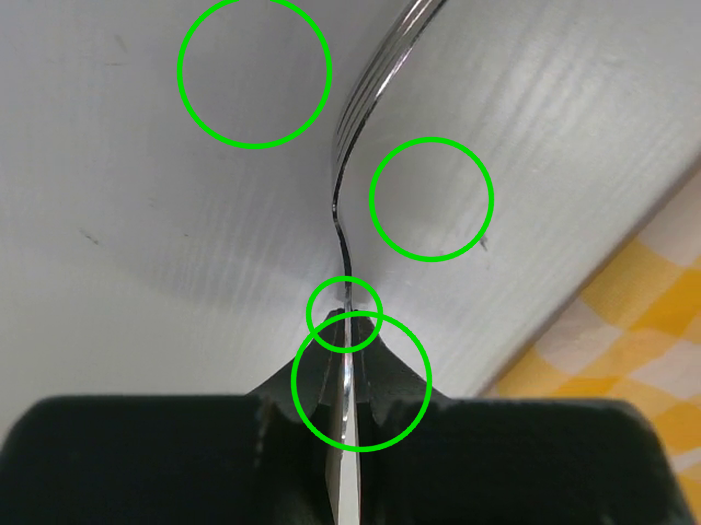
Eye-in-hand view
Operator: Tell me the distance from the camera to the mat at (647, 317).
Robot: 13.7 centimetres
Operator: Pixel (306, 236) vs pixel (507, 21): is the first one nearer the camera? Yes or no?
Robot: no
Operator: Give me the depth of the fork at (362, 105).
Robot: 11.0 centimetres
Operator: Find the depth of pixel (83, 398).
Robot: 3.4 centimetres
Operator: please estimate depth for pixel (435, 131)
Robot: 11.2 centimetres
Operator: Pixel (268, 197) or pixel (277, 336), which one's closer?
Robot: pixel (268, 197)
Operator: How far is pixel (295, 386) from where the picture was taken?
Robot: 8.1 centimetres
